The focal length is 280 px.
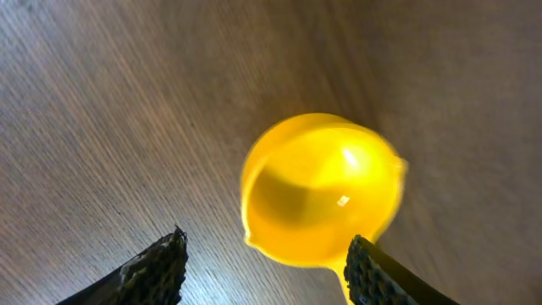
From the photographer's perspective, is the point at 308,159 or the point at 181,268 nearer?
the point at 181,268

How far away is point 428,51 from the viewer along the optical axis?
13.2 cm

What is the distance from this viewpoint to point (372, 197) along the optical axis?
0.121 meters

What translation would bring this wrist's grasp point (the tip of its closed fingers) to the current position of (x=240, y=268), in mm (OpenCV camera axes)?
(-16, 28, 52)

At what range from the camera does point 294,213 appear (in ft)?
0.442

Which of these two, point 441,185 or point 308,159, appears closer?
point 308,159

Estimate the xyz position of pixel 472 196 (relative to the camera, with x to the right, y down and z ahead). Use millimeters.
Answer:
(114, 25, 155)

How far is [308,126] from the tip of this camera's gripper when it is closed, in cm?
4.7

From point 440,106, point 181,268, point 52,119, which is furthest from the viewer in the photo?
point 440,106

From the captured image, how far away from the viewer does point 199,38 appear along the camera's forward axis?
11.7cm

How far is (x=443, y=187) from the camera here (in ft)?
0.496

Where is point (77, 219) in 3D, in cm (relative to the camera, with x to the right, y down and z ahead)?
(-9.2, 3.1, 13.0)

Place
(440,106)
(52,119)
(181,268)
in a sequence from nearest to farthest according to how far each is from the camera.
1. (181,268)
2. (52,119)
3. (440,106)

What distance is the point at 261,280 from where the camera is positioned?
0.150m

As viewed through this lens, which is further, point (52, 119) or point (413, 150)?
point (413, 150)

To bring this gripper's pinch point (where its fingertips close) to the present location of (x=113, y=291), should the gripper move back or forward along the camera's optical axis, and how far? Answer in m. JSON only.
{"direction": "back", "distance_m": 0.037}

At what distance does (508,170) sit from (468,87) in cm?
5.7

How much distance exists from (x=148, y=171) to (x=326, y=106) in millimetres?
89

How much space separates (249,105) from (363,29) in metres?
0.063

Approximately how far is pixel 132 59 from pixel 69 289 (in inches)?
4.68

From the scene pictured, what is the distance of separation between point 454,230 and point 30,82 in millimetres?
225

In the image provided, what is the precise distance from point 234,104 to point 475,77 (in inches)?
4.81

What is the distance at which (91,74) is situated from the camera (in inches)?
4.55

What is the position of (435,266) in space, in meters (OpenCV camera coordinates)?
(0.099, 0.068, 0.164)

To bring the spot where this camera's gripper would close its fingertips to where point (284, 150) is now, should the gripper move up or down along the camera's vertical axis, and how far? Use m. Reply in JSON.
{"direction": "up", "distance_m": 0.035}

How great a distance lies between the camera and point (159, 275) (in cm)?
7.6

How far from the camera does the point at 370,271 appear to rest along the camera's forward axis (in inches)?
3.28
